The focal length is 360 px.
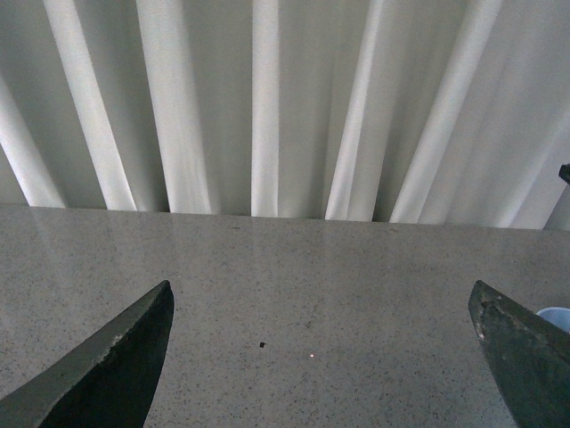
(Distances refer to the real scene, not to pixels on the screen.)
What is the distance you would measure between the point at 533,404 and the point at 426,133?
53.1 cm

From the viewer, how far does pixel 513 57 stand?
0.505m

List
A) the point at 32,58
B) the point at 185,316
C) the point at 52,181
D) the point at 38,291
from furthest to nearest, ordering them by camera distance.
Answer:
the point at 52,181
the point at 32,58
the point at 38,291
the point at 185,316

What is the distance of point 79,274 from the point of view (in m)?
0.521

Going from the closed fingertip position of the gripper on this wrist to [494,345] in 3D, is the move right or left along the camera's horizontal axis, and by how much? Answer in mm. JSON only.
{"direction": "right", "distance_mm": 44}

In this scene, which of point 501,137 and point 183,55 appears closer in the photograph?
point 183,55

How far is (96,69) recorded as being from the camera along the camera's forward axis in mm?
503

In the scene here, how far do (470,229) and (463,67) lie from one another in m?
0.295

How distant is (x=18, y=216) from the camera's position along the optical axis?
2.150ft

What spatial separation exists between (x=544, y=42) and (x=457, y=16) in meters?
0.131

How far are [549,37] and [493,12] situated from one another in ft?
0.385

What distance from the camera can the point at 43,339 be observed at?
1.384 ft

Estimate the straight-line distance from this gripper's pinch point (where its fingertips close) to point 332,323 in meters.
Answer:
0.370

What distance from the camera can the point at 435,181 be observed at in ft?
1.995

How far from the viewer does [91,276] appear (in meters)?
0.516

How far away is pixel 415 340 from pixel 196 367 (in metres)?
0.261

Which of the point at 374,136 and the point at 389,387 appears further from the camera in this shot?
the point at 374,136

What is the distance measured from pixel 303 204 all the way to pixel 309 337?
0.942ft

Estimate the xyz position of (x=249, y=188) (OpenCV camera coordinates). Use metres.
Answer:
(-0.064, -0.057, 0.659)

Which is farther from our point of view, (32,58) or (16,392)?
(32,58)

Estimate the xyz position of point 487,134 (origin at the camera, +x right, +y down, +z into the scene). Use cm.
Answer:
(33.2, -13.9, 57.6)

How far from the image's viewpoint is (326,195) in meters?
0.664

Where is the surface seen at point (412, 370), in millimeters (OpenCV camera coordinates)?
(144, 169, 395)

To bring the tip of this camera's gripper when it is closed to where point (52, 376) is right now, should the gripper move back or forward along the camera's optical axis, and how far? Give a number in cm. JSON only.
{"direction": "back", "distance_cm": 3.8}

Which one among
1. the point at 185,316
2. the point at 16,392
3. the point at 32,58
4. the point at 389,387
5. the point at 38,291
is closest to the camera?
the point at 16,392

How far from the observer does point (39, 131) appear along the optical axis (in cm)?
60.6

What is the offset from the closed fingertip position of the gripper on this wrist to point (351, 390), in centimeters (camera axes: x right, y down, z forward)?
(6.2, 16.0, 27.2)
